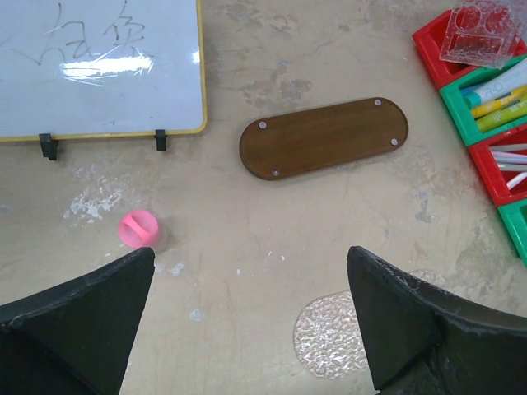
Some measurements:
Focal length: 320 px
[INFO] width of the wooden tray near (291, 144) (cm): 9.8
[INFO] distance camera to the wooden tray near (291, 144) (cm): 50.6
